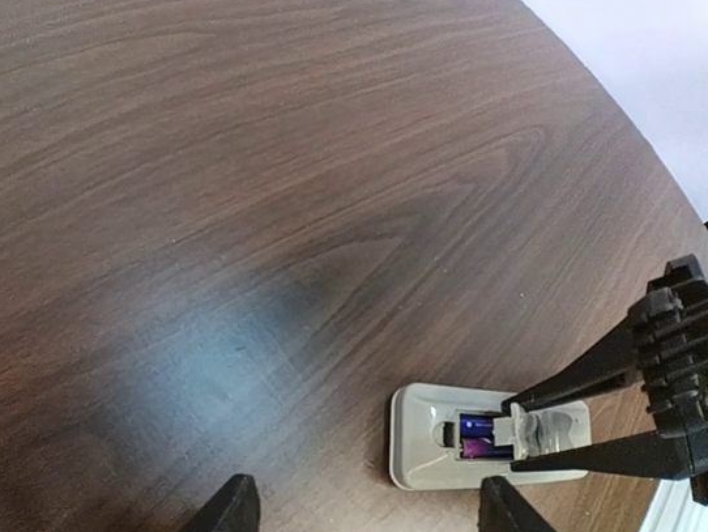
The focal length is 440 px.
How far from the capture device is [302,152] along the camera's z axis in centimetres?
24.5

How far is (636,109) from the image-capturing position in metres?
0.507

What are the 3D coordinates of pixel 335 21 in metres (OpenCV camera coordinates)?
(-0.016, -0.196, 0.316)

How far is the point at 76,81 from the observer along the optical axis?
205mm

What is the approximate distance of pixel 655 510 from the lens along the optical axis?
9.48 inches

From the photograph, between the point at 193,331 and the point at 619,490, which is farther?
the point at 619,490

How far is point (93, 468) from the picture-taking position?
0.140 meters

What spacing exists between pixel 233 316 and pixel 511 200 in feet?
0.701

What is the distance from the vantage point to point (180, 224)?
199 millimetres

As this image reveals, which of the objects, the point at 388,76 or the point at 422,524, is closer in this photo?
the point at 422,524

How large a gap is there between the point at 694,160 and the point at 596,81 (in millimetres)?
184

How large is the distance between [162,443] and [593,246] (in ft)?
1.100

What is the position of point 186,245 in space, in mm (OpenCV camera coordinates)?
(-78, -10, 196)

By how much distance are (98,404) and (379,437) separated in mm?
125

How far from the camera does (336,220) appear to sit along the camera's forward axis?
235 mm

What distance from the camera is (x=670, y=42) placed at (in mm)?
438

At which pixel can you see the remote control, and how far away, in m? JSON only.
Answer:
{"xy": [433, 443], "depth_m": 0.180}

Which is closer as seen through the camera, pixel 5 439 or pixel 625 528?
pixel 5 439
